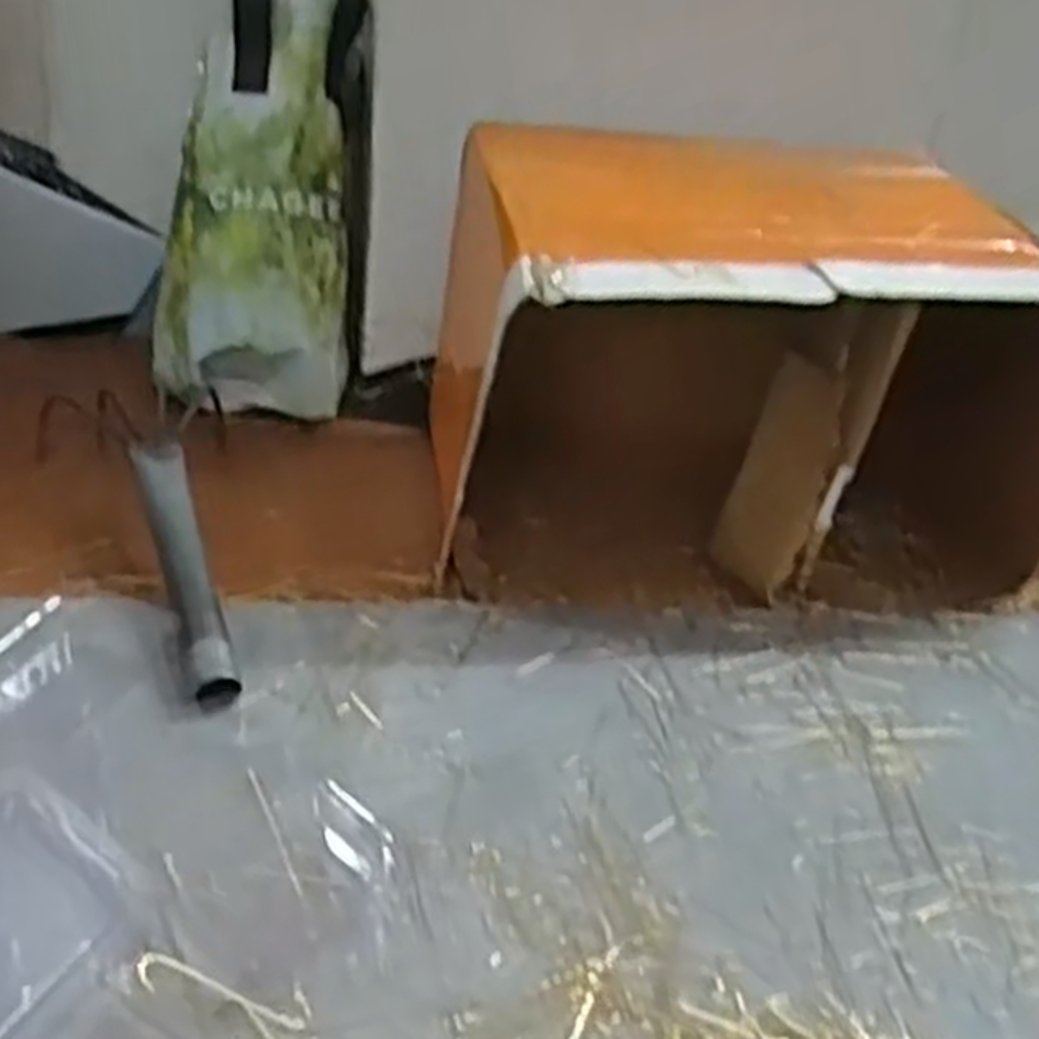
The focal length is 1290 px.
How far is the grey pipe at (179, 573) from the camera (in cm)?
67.7
